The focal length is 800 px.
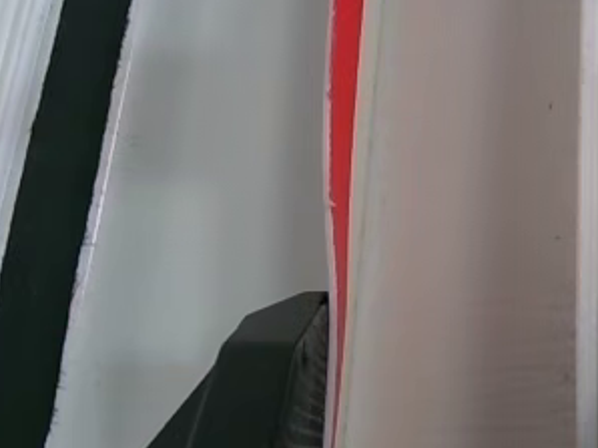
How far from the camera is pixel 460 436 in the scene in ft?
0.334

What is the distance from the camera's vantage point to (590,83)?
0.350 ft

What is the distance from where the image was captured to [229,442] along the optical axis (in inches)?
2.71

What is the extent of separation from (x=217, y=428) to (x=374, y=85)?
73 millimetres

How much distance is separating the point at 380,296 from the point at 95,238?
4.6 cm

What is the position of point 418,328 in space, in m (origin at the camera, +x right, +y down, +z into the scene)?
(0.017, 0.015, 0.110)

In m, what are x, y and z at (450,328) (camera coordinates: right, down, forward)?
(0.021, 0.015, 0.108)

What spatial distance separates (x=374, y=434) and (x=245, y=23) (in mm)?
66

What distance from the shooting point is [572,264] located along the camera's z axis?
0.347 feet

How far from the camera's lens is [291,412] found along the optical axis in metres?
0.074

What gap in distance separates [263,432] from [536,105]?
7.0 centimetres

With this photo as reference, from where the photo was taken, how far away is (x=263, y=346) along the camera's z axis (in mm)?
80

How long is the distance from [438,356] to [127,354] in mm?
45

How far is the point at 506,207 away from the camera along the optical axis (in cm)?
11.2

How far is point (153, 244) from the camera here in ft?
0.413

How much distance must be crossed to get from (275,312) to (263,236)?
32 mm

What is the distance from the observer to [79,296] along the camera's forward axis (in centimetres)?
12.6

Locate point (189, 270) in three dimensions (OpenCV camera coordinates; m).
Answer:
(-0.016, 0.007, 0.123)
